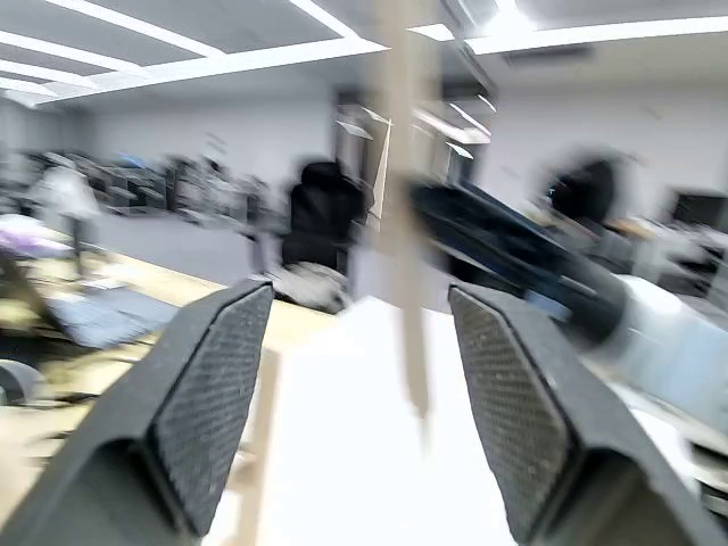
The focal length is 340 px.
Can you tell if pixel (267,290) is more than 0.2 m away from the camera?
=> nope
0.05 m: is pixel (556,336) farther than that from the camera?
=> yep
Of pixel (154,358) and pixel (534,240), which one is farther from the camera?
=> pixel (534,240)
